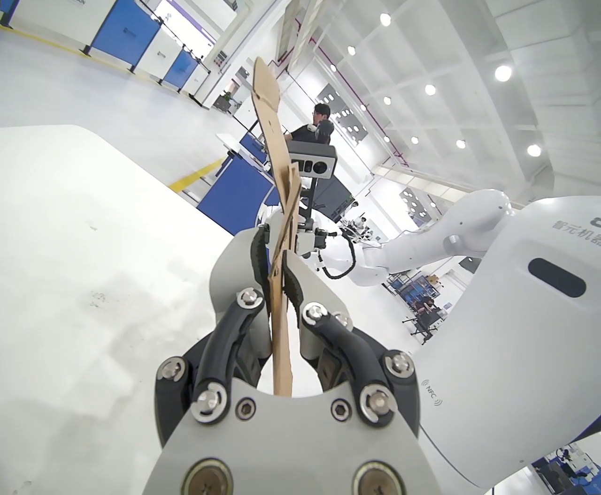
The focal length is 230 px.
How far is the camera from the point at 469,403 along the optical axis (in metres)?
0.28

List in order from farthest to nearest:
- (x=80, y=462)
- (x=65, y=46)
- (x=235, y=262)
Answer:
(x=65, y=46) → (x=80, y=462) → (x=235, y=262)

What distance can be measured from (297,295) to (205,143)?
4.72m

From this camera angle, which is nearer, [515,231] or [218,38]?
[515,231]

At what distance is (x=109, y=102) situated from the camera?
237.7 centimetres

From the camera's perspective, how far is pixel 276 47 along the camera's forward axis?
19.385 ft

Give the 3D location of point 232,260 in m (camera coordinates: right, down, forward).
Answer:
(-0.028, 0.003, 0.106)

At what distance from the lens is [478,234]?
40.9 centimetres

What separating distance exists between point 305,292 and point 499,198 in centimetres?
47.4

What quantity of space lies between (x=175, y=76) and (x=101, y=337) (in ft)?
20.34

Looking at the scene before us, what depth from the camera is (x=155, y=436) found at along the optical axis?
21.4 centimetres

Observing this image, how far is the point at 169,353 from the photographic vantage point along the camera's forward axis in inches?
11.41

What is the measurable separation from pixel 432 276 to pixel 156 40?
773.8cm

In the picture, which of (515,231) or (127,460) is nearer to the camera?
(127,460)

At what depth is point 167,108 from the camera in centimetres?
380.0

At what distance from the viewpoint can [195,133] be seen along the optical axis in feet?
13.35

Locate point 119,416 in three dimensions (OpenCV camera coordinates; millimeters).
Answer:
(-170, 160, 205)

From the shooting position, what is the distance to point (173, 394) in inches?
2.63

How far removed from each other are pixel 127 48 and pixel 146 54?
1.312 feet

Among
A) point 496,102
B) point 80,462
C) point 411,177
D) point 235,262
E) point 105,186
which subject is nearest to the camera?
point 235,262

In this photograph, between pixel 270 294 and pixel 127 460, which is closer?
pixel 270 294

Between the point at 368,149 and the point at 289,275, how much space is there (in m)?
7.71

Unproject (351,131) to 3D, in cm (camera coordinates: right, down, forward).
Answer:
(177.2, -363.3, 661.7)
